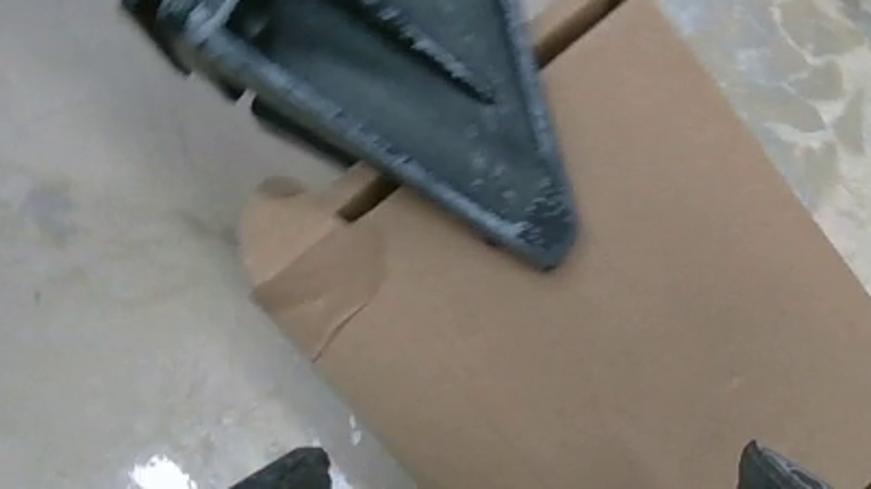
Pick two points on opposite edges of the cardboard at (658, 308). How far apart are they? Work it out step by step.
True span ≈ 10.6 cm
Endpoints: (420, 484), (800, 204)
Span in pixels = √((800 − 420)² + (484 − 204)²) = 472 px
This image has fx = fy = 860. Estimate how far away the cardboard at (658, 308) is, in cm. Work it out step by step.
Depth = focal length × true span ÷ span in pixels = 860 × 10.6 ÷ 472 = 19.3 cm
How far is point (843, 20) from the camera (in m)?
0.29
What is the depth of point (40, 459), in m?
0.26
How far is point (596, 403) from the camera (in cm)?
19.3
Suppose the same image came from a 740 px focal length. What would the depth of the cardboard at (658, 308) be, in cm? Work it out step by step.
Depth = focal length × true span ÷ span in pixels = 740 × 10.6 ÷ 472 = 16.6 cm
